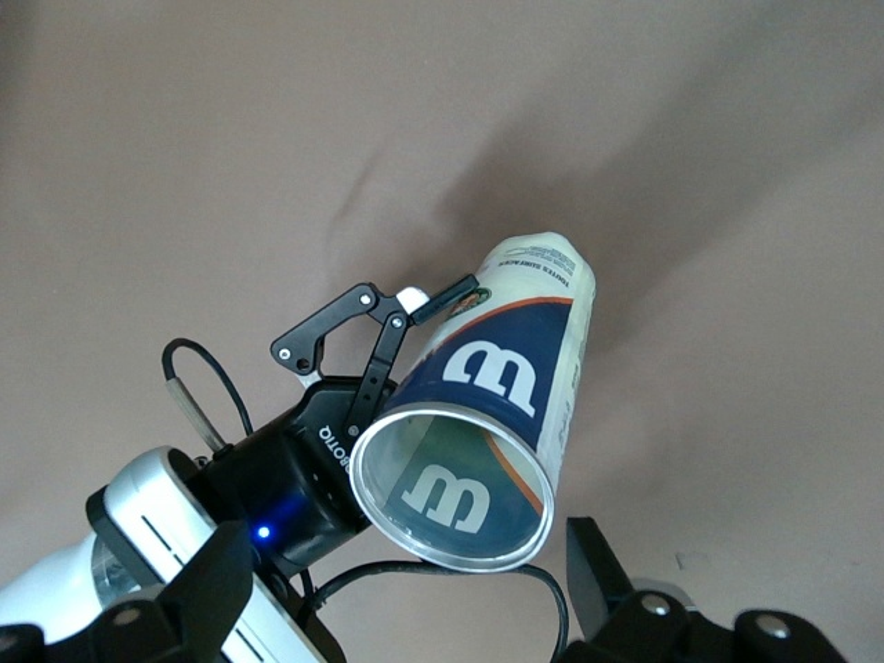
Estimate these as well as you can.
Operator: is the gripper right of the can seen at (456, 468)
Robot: Nope
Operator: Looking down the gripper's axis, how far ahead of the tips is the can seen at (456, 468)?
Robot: Roughly 7.6 cm.
